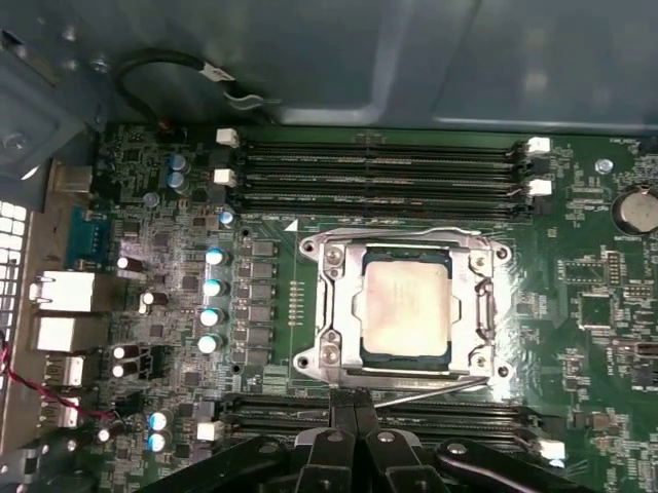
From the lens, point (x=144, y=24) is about 14 centimeters away.
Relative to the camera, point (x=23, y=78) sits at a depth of 13 centimeters.
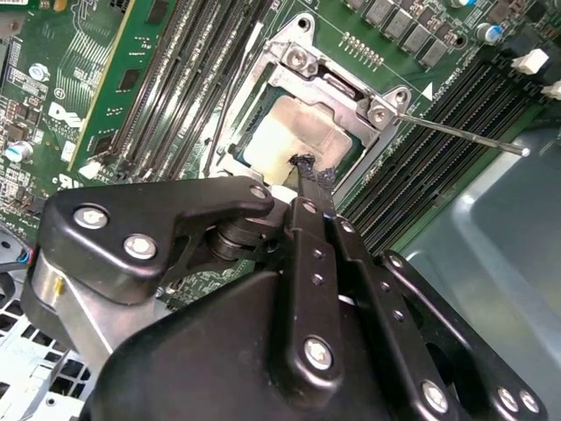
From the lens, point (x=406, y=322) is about 8 centimeters away.
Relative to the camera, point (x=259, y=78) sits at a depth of 16 centimeters.
